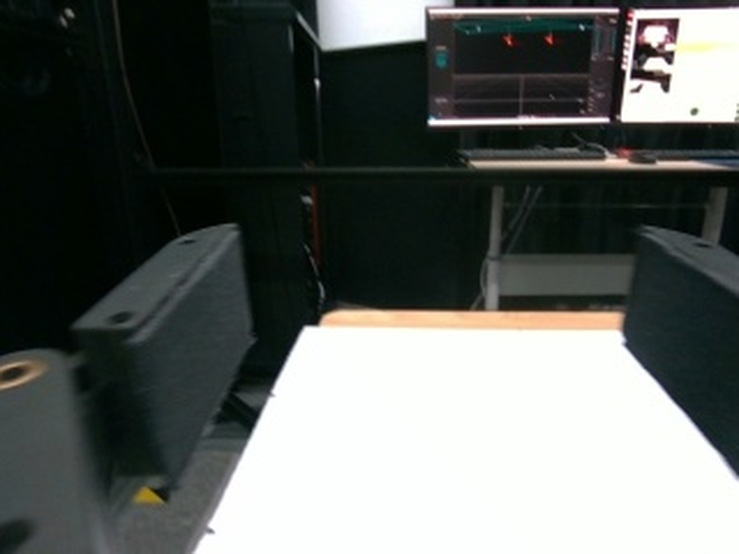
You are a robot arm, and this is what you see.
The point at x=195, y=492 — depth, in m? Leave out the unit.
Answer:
1.290
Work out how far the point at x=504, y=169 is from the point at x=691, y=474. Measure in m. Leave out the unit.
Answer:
0.927
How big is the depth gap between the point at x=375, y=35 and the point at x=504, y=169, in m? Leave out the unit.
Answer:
0.856
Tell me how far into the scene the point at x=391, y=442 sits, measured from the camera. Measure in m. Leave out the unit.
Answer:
0.299
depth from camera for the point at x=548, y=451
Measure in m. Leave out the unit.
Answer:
0.286
